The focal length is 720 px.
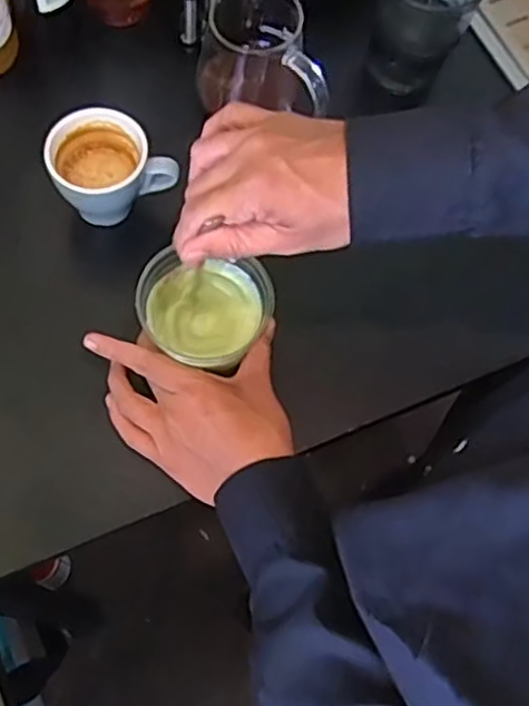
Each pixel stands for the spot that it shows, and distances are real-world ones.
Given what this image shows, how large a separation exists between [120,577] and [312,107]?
0.98 m

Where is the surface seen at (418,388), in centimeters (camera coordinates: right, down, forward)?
(12.0, 3.1, 60.0)

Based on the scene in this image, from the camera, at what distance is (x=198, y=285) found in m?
0.56

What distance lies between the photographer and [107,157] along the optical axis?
24.07 inches

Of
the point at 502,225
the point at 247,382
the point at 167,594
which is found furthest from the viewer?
the point at 167,594

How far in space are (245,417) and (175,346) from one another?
83 millimetres

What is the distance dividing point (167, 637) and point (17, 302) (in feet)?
2.98

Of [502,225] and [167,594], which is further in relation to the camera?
[167,594]

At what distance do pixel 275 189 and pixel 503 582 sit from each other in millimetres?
230

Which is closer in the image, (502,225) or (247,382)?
(502,225)

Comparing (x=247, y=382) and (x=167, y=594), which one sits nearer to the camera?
(x=247, y=382)

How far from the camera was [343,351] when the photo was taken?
1.980 ft

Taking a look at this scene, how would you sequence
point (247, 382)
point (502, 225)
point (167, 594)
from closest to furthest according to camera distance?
1. point (502, 225)
2. point (247, 382)
3. point (167, 594)

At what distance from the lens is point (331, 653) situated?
1.326 feet

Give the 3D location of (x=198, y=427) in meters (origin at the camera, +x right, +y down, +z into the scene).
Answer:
(-0.050, 0.055, 0.515)

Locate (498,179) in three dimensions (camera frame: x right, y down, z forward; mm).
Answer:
(121, -90, 408)

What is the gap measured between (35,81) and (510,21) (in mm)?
505

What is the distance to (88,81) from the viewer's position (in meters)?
0.74

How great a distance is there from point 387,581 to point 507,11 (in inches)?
26.89

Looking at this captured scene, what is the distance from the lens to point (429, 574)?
0.36 metres

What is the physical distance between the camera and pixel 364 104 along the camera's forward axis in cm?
72.5

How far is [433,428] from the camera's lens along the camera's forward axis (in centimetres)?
58.8

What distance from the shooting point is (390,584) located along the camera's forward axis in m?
0.38
